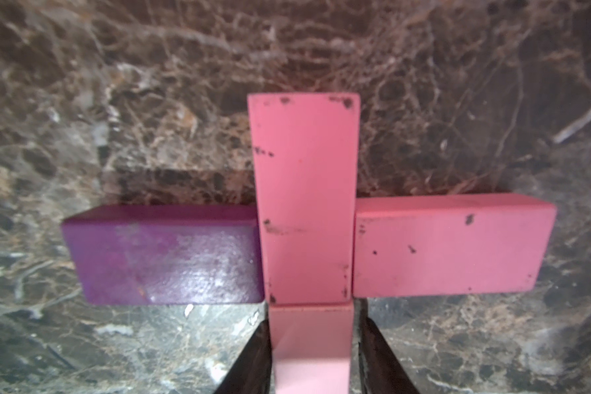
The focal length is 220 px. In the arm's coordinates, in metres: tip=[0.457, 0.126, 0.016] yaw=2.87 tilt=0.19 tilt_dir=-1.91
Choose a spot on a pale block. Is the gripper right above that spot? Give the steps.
Pale block: at (311, 359)
Where the gripper would land: (315, 328)
Gap right in the image: about -0.002 m
Gap up in the image: about -0.001 m
Image right, in the arm's axes = (cos(yaw), sin(yaw)) = (cos(2.87), sin(2.87)) = (-0.963, 0.268)
Image up, in the arm's axes = (-sin(yaw), cos(yaw)) = (-0.268, -0.963)
Move = gap right * image right + gap up * image up = -0.002 * (-0.963, 0.268) + (-0.001) * (-0.268, -0.963) = (0.002, 0.000) m
Goal = tip + move = (0.457, 0.126) + (0.002, 0.000) = (0.459, 0.126) m
Length of the move = sqrt(0.002^2 + 0.000^2) = 0.002 m
Lined up (within 0.02 m)? 0.002 < 0.02, so yes
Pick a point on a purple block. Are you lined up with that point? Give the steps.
Purple block: at (164, 256)
Where the gripper would land: (315, 328)
Gap right in the image: about -0.047 m
Gap up in the image: about 0.040 m
Image right, in the arm's axes = (cos(yaw), sin(yaw)) = (cos(2.87), sin(2.87)) = (-0.963, 0.268)
Image up, in the arm's axes = (-sin(yaw), cos(yaw)) = (-0.268, -0.963)
Move = gap right * image right + gap up * image up = -0.047 * (-0.963, 0.268) + 0.040 * (-0.268, -0.963) = (0.035, -0.051) m
Goal = tip + move = (0.457, 0.126) + (0.035, -0.051) = (0.492, 0.075) m
Length of the move = sqrt(0.035^2 + (-0.051)^2) = 0.062 m
Lined up (within 0.02 m)? 0.062 >= 0.02, so no
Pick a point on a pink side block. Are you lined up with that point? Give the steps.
Pink side block: at (450, 245)
Where the gripper would land: (315, 328)
Gap right in the image: about 0.042 m
Gap up in the image: about 0.043 m
Image right, in the arm's axes = (cos(yaw), sin(yaw)) = (cos(2.87), sin(2.87)) = (-0.963, 0.268)
Image up, in the arm's axes = (-sin(yaw), cos(yaw)) = (-0.268, -0.963)
Move = gap right * image right + gap up * image up = 0.042 * (-0.963, 0.268) + 0.043 * (-0.268, -0.963) = (-0.052, -0.030) m
Goal = tip + move = (0.457, 0.126) + (-0.052, -0.030) = (0.405, 0.096) m
Length of the move = sqrt((-0.052)^2 + (-0.030)^2) = 0.060 m
Lined up (within 0.02 m)? 0.060 >= 0.02, so no
